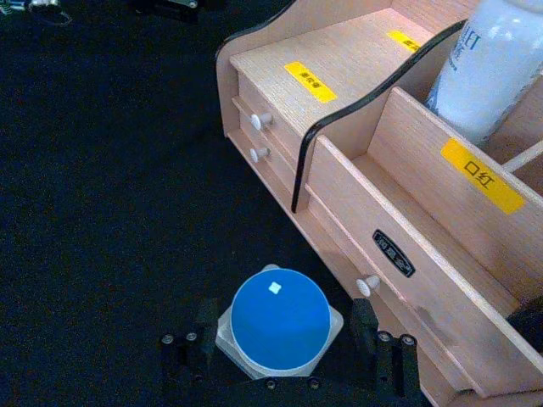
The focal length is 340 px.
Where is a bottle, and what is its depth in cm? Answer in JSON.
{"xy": [493, 65], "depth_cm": 16.2}
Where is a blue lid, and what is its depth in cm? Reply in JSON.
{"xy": [280, 309], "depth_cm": 17.7}
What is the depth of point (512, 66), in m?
0.158
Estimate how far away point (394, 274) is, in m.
0.192
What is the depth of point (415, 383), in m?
0.116
